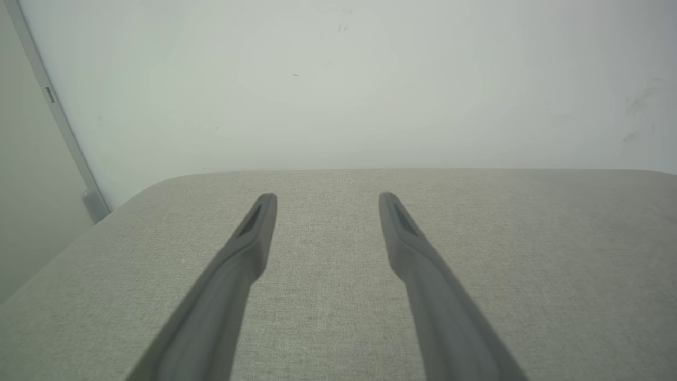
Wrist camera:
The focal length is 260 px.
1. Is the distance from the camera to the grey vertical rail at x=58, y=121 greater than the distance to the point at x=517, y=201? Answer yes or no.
Yes
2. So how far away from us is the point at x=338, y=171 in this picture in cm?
The camera is 50.4 centimeters from the point at x=338, y=171.
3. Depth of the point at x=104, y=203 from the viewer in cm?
Close to 77.6 centimeters.
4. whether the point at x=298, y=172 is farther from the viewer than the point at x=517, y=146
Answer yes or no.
No
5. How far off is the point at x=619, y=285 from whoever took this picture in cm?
24.3 centimeters, roughly.
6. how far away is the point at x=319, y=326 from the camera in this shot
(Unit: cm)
Somewhere near 22.1 centimeters.
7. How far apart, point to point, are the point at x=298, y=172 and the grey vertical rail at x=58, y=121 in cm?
Just about 66.5 centimeters.
